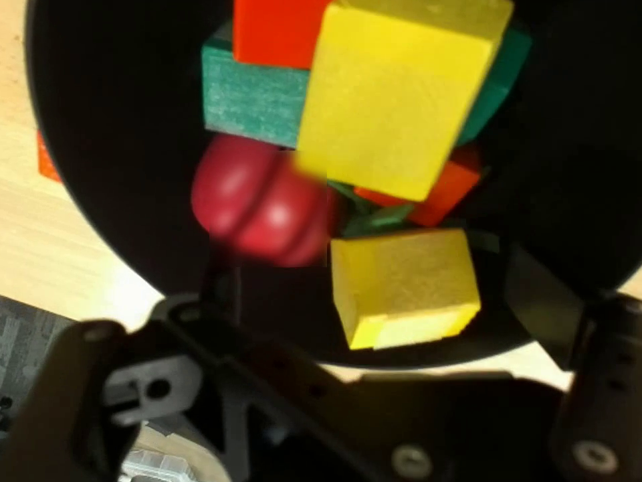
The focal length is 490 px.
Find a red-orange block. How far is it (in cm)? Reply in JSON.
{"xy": [459, 175], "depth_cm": 15.8}
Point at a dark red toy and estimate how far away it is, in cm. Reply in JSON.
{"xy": [239, 208], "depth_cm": 15.4}
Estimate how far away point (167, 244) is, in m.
0.19
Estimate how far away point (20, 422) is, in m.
0.08
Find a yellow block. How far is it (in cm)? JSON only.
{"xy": [406, 51], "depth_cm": 11.3}
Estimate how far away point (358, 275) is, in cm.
16.1
